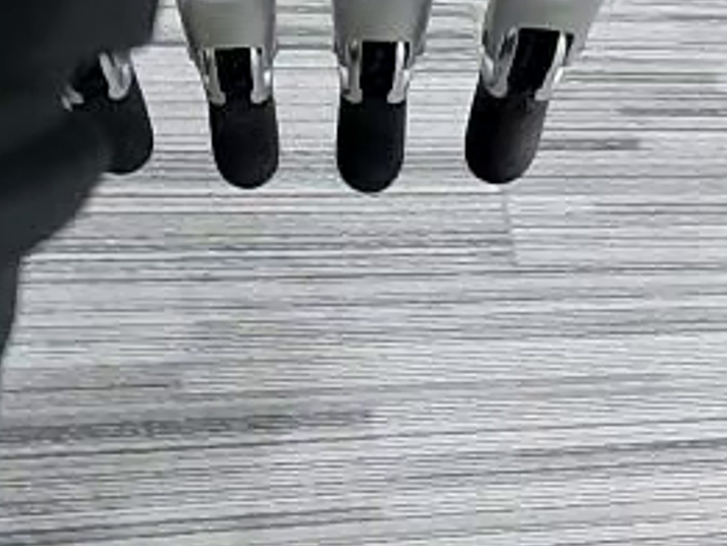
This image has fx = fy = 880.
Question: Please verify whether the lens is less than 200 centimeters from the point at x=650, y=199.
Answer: yes

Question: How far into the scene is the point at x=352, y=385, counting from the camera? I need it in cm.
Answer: roughly 62.6 centimeters

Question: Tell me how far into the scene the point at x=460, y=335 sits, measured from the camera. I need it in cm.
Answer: roughly 66.1 centimeters

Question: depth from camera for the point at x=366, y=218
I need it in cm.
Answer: roughly 68.6 centimeters

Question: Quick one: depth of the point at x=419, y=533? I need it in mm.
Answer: roughly 591 millimeters

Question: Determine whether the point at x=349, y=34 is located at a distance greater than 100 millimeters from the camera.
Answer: yes

